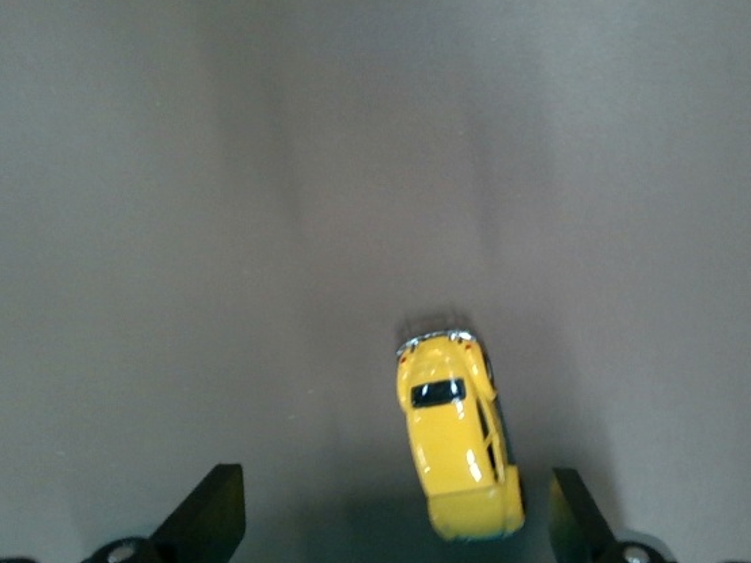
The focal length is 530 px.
the car at 447,387 width across:
4.4 cm.
camera range to the car at 447,387:
24.0 cm.
the car at 447,387 tip-to-tip length:
10.2 cm.
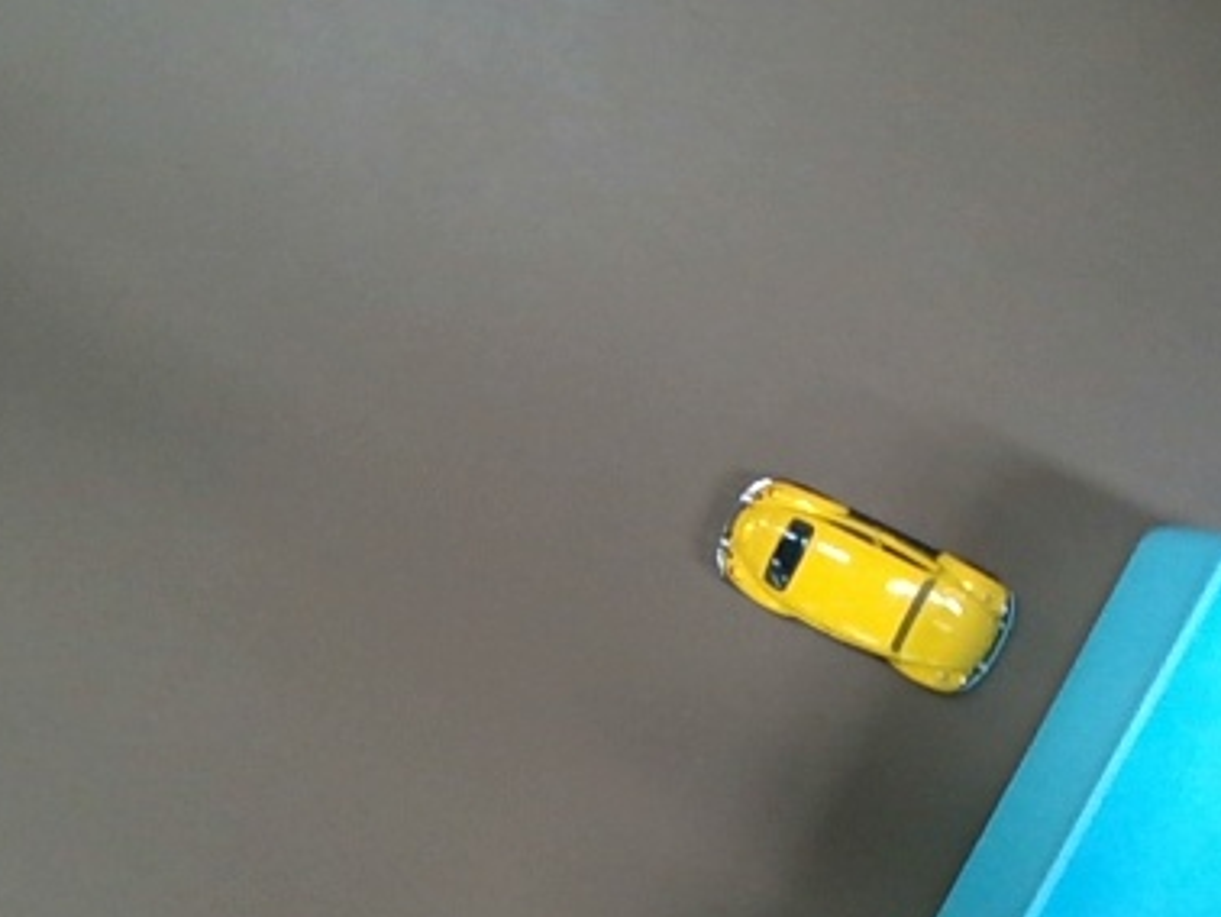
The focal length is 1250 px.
the yellow beetle car at 809,556 width across:
4.3 cm.
camera range to the yellow beetle car at 809,556:
44.0 cm.
the yellow beetle car at 809,556 tip-to-tip length:
10.9 cm.
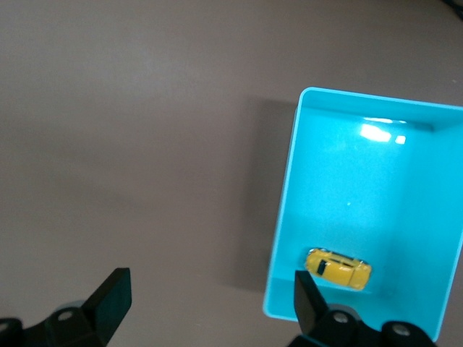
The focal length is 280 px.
camera range to the teal bin at 372,194:
45.7 cm.
